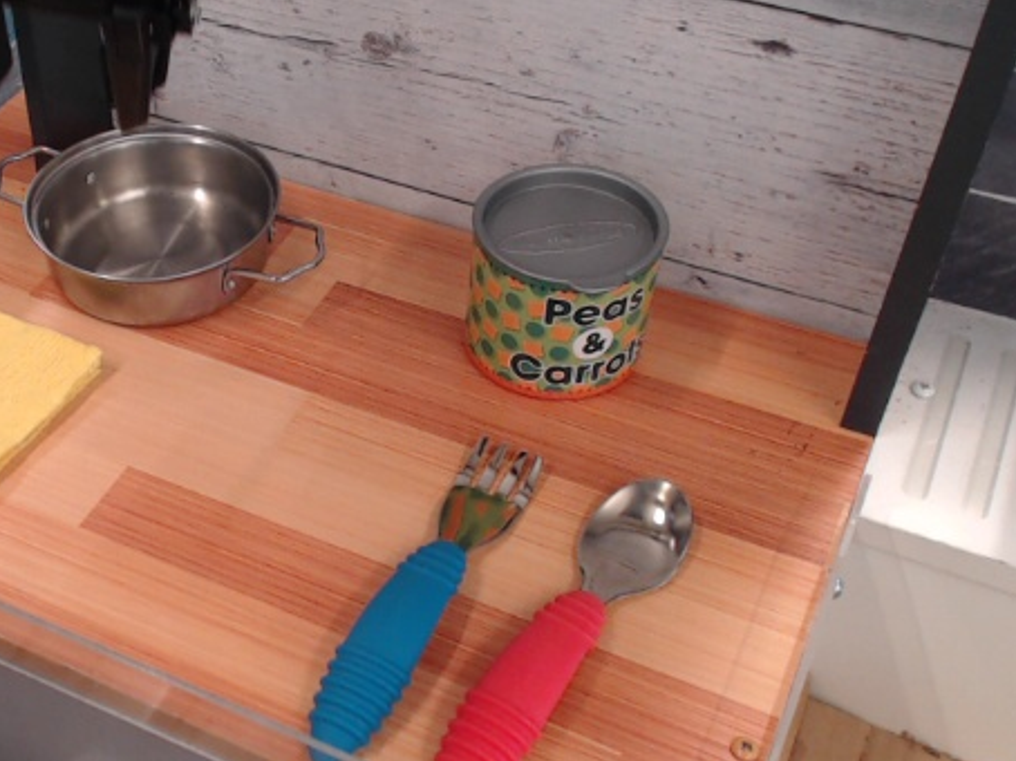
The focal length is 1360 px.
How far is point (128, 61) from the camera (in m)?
0.426
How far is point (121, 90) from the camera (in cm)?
43.8
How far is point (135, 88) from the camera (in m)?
0.436
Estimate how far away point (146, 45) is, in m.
0.422
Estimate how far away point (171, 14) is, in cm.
41.9
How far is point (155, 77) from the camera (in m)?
0.460
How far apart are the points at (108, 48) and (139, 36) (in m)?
0.012
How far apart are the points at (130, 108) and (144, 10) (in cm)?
4.0
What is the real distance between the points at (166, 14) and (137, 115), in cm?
3.9
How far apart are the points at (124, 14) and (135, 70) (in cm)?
2.1
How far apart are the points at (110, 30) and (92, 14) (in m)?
0.014
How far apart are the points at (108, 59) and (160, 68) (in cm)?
3.3
